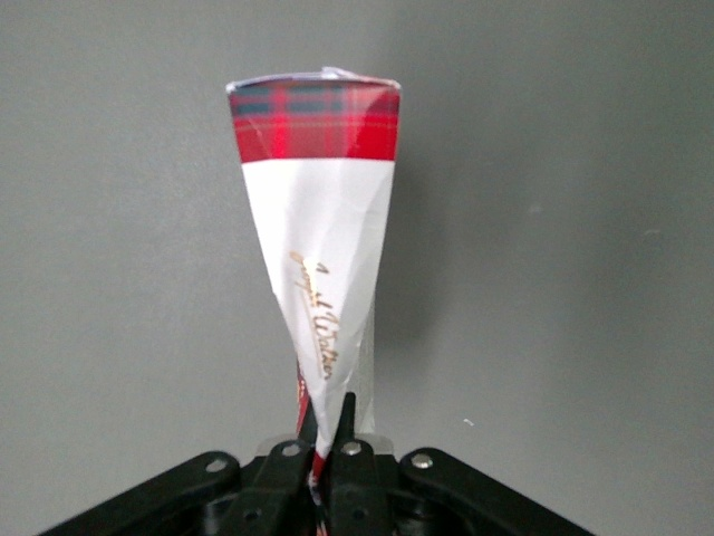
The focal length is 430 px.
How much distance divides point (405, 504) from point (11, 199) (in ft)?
1.173

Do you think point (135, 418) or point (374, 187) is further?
point (135, 418)

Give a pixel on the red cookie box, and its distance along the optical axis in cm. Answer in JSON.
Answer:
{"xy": [317, 246], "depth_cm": 12.1}

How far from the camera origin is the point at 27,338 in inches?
13.41

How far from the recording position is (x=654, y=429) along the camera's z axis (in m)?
0.443

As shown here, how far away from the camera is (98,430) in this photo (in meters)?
0.366

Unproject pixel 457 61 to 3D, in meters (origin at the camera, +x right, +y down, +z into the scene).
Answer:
(0.075, -0.162, 0.330)

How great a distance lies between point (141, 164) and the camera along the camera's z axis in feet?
1.054

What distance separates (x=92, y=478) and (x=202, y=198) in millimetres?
265

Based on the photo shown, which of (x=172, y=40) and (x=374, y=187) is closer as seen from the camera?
(x=374, y=187)

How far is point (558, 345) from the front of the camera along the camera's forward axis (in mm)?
404

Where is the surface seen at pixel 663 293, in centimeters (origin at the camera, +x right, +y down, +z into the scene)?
(28.5, 1.8, 40.4)

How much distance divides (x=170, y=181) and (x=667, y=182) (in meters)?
0.416

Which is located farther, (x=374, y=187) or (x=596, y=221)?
(x=596, y=221)

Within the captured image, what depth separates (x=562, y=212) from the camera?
37.2cm

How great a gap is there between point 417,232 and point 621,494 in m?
0.368

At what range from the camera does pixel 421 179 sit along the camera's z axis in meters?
0.350

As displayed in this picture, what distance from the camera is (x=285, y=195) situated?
0.120 m
